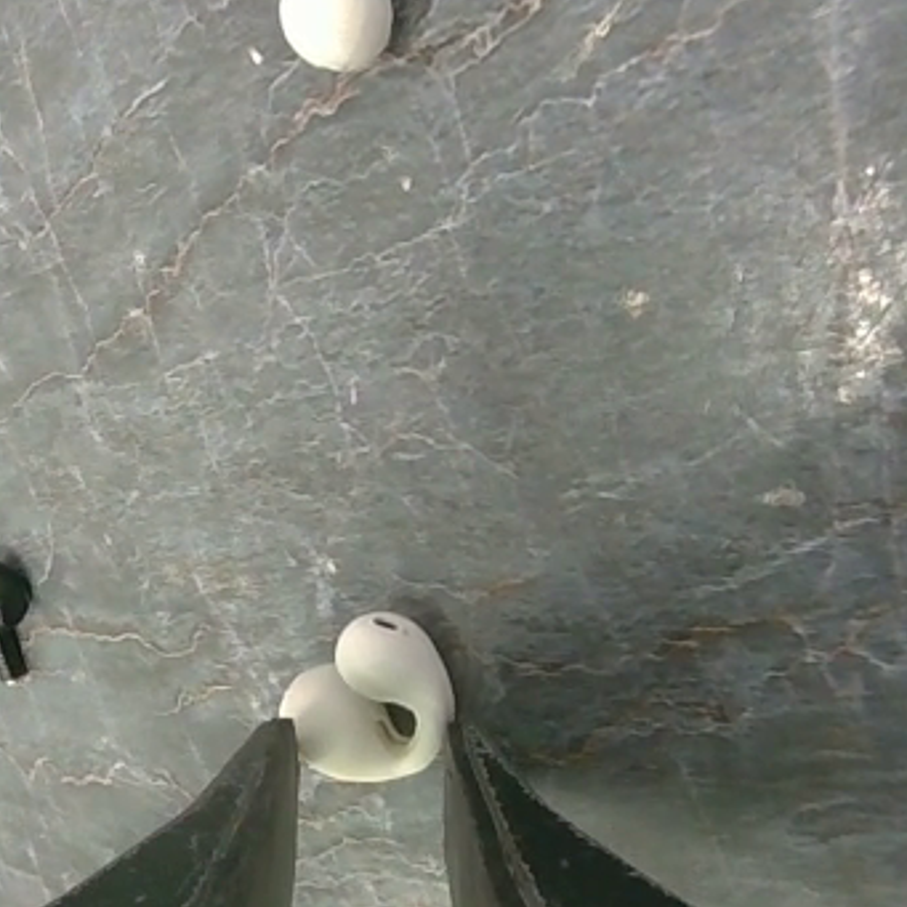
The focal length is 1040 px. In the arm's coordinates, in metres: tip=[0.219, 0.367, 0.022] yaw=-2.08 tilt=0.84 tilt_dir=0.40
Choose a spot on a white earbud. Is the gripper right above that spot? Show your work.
White earbud: pixel (387, 663)
Where the gripper would land: (380, 741)
Offset right in the picture: about 0.001 m
Offset up in the picture: about 0.012 m
Picture right, in the arm's axes = (cos(yaw), sin(yaw)) = (cos(-2.08), sin(-2.08)) = (-0.487, -0.873)
Picture up, in the arm's axes = (-sin(yaw), cos(yaw)) = (0.873, -0.487)
Move = offset right * picture right + offset up * picture up = 0.001 * (-0.487, -0.873) + 0.012 * (0.873, -0.487) = (0.010, -0.007) m
New position = tip + move = (0.219, 0.367) + (0.010, -0.007) = (0.229, 0.360) m
Distance to move = sqrt(0.010^2 + (-0.007)^2) = 0.012 m
Lined up (within 0.02 m)? 0.012 < 0.02, so yes
